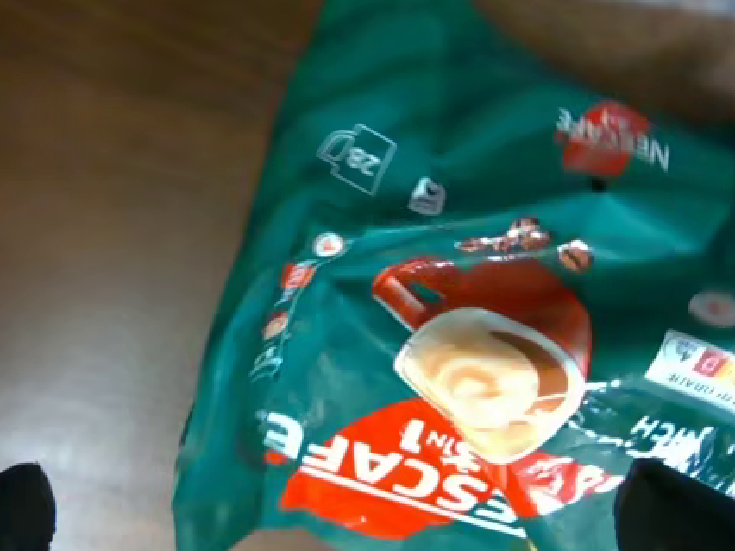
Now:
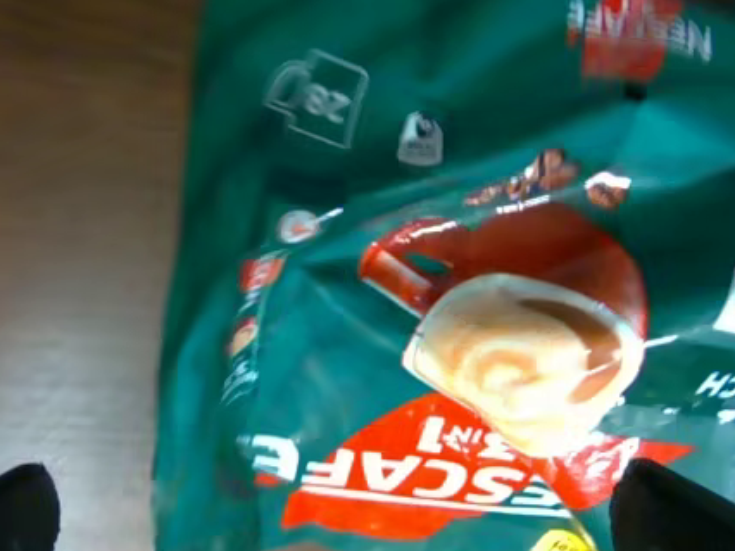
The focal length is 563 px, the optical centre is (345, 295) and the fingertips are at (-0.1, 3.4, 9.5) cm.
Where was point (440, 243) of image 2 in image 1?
[437, 277]
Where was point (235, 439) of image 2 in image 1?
[254, 414]
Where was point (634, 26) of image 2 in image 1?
[609, 137]
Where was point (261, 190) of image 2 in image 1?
[305, 214]
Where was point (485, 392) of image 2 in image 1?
[456, 399]
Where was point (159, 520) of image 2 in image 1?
[182, 472]
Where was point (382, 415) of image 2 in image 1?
[374, 410]
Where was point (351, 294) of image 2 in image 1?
[363, 306]
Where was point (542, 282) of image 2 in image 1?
[512, 320]
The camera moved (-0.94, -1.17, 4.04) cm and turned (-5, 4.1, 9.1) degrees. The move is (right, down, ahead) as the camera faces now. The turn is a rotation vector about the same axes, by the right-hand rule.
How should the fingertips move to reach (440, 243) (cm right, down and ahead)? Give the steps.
Same point in image 1: (437, 277)
Lens distortion: small
Corrected for the turn = (437, 277) rotated by (5, -4.1, -9.1) degrees = (389, 217)
Disparity in x = 389 - 440 = -51 px
Pixels from centre = 389 - 345 = 44 px
Depth = (focal length · move right - pixels from centre · move ahead) / disparity = (563 · (-0.94) - 44 · 4.04) / (-51) = (-529.22 - 177.76) / (-51) = -706.98 / (-51) = 13.9 cm
Right of the camera = (x - centre x) · depth / focal length = (440 - 345) · 13.9 / 563 = 2.3 cm
Down from the camera = (y - centre y) · depth / focal length = (243 - 295) · 13.9 / 563 = -1.3 cm
From the fingertips = (right, down, depth) - fingertips = (2.3, -1.3, 13.9) - (-0.1, 3.4, 9.5) = (2.4, -4.7, 4.4) cm
Between the fingers? no
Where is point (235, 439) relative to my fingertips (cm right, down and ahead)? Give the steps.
Same point in image 1: (254, 414)
Lens distortion: small
Corrected for the turn = (254, 414) rotated by (5, -4.1, -9.1) degrees = (230, 381)
Disparity in y = 381 - 439 = -58 px
Pixels from centre = 381 - 295 = 86 px
Depth = (focal length · move down - pixels from centre · move ahead) / disparity = (563 · (-1.17) - 86 · 4.04) / (-58) = (-658.71 - 347.44) / (-58) = -1006.15 / (-58) = 17.3 cm
Right of the camera = (x - centre x) · depth / focal length = (235 - 345) · 17.3 / 563 = -3.4 cm
Down from the camera = (y - centre y) · depth / focal length = (439 - 295) · 17.3 / 563 = 4.4 cm
From the fingertips = (right, down, depth) - fingertips = (-3.4, 4.4, 17.3) - (-0.1, 3.4, 9.5) = (-3.3, 1.0, 7.8) cm
Between the fingers? no
